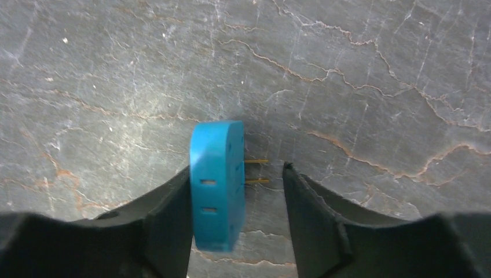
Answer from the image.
How far to the side of the end effector does the blue plug located at (217, 178) lie in cm? Digits only. Positive means right. -1.0
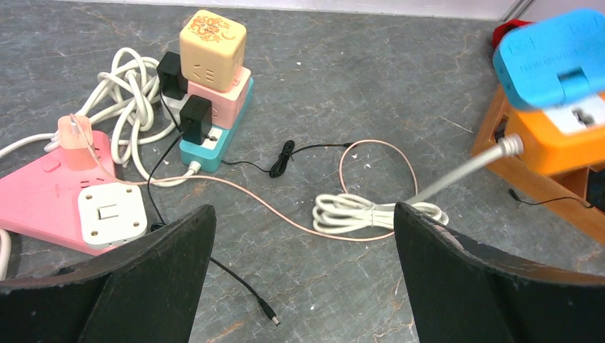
How far to the side of the end effector does the pink power strip located at (41, 189) lie in cm? Digits only. Positive means right. -26.7
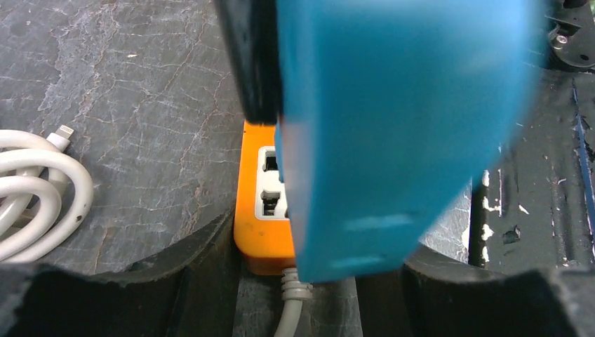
How far to the side of the end effector does the orange socket strip located at (261, 235) lie in cm? Digits only. Count right as positive. -1.4
